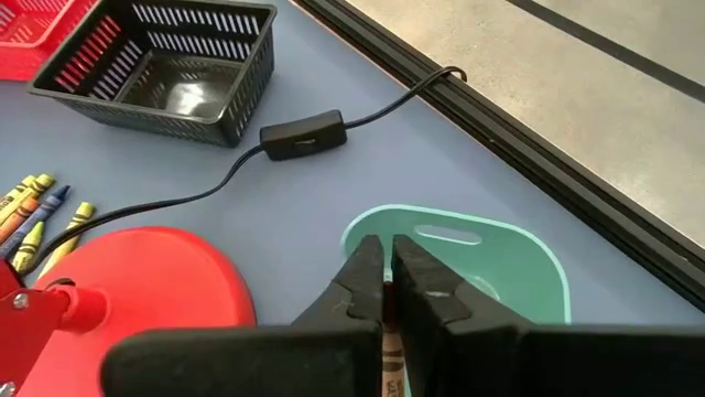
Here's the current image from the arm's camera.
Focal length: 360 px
The distance between the lens and the spot at x=396, y=119 is 28 centimetres.
The distance between the lens and the spot at x=672, y=140 is 114 centimetres.
The distance between the lens and the spot at x=643, y=188 is 108 centimetres.
The distance between the lens and the spot at x=154, y=17 is 30 centimetres.
The distance between the lens and the spot at x=230, y=172 is 26 centimetres.
The distance between the lens and the spot at x=153, y=29 is 31 centimetres.
A straight line from the spot at x=457, y=49 to the spot at x=153, y=29 would be 131 centimetres long.
The actual distance between the spot at x=643, y=188 and the spot at x=154, y=17 is close to 131 centimetres.
